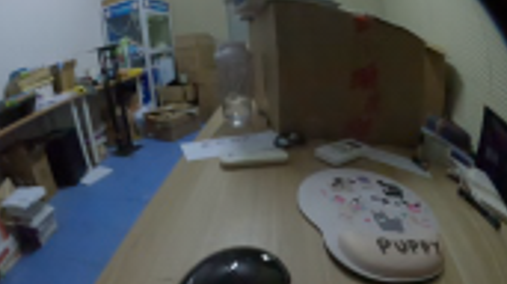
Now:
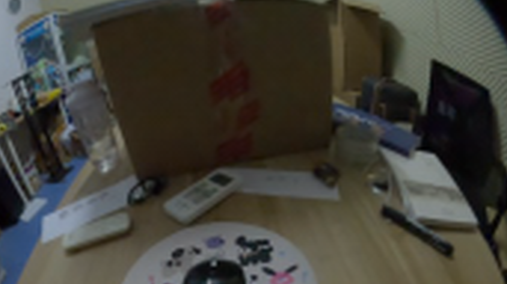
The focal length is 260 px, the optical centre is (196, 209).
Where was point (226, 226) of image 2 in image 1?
[366, 172]
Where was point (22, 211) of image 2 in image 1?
[84, 175]
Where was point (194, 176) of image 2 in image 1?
[326, 140]
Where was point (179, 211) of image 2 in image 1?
[331, 154]
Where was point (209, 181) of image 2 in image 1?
[345, 144]
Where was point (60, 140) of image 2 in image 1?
[133, 118]
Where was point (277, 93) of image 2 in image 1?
[392, 93]
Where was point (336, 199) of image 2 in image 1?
[430, 178]
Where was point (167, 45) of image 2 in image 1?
[328, 33]
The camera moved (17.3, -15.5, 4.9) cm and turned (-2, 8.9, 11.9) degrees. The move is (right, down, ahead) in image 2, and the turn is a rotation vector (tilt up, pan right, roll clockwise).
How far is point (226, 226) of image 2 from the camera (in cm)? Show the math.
Same point in image 1: (366, 172)
Lens distortion: too large to triangulate
Estimated depth ≈ 36.5 cm
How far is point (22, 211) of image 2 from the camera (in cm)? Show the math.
Same point in image 1: (84, 175)
Lens distortion: too large to triangulate
Estimated depth ≈ 197.5 cm
